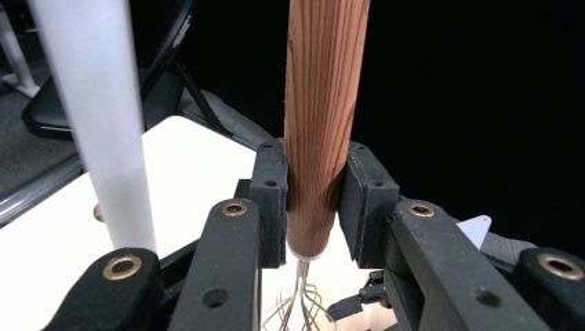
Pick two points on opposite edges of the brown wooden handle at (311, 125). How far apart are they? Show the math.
Actual span ≈ 2.0 cm
Edges: (285, 122), (350, 131)
Apparent span = √((350 - 285)² + (131 - 122)²) = 66 px
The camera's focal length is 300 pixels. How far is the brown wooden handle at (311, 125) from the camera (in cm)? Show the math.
Distance = focal length · actual span / apparent span = 300 · 2.0 / 66 = 9.1 cm
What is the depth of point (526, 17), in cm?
78.2
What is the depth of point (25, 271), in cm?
36.3
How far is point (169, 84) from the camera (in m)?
1.133
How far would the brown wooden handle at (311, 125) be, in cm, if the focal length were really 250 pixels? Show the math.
Distance = focal length · actual span / apparent span = 250 · 2.0 / 66 = 7.6 cm
